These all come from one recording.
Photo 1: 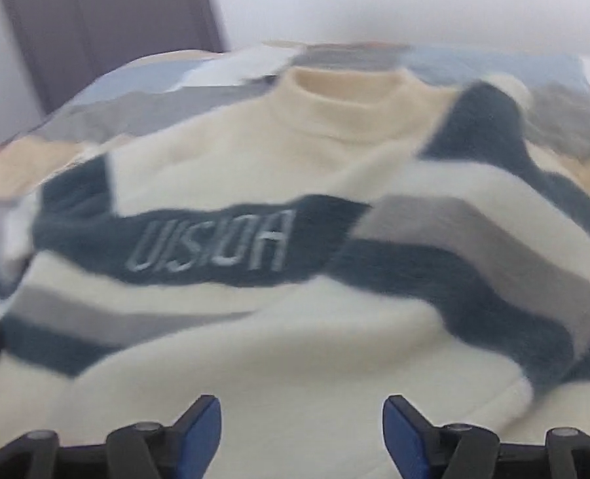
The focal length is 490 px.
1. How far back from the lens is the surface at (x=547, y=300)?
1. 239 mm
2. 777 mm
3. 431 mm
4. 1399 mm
1
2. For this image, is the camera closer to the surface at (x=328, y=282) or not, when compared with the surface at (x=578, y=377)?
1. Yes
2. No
2
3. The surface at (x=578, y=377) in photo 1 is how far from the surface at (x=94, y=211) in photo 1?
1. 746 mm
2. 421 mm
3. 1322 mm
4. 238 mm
2
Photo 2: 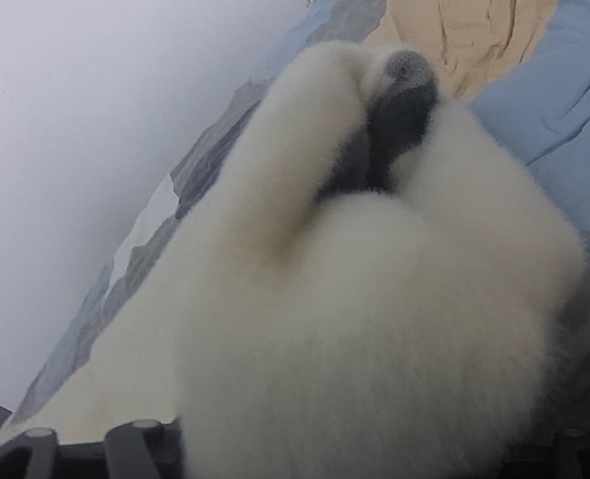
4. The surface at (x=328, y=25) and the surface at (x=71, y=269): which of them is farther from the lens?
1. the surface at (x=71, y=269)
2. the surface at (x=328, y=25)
1
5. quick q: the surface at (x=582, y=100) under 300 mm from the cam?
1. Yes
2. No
1
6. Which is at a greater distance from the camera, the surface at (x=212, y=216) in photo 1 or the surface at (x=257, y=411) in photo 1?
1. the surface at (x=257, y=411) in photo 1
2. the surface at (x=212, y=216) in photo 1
2
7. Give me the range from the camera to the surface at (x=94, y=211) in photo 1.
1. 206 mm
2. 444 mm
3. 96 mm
2
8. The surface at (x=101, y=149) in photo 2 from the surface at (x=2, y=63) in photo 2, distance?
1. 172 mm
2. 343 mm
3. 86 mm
2
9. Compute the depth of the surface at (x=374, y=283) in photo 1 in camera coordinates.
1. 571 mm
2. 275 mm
2
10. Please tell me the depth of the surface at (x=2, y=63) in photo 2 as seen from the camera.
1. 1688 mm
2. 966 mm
2
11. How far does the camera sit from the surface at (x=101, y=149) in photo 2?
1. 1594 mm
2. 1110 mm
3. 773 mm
2
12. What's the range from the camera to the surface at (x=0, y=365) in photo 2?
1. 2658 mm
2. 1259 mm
2
